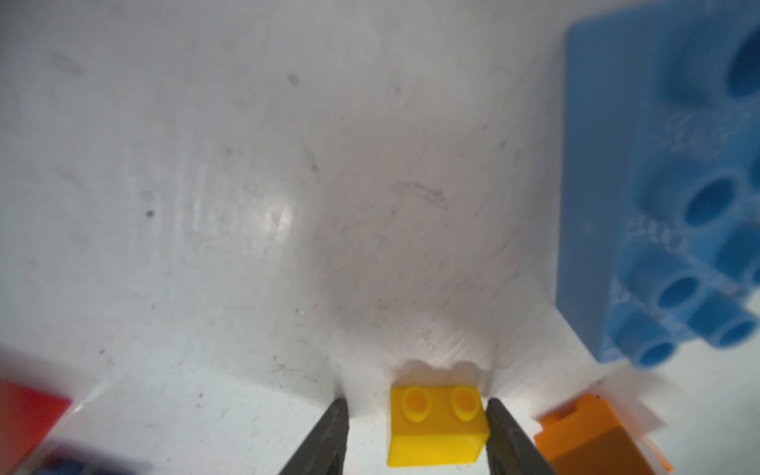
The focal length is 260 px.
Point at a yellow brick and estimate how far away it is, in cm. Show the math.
Pixel: (447, 439)
Endpoints: (391, 427), (488, 426)
Apparent size = √((488 - 391)² + (427 - 426)²) = 97 px
Actual size ≈ 3.2 cm
Distance from the camera = focal length × actual size / apparent size = 260 × 3.2 / 97 = 8.6 cm
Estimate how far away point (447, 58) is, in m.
0.044
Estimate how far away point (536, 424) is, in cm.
11.3
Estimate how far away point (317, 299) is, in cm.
6.8
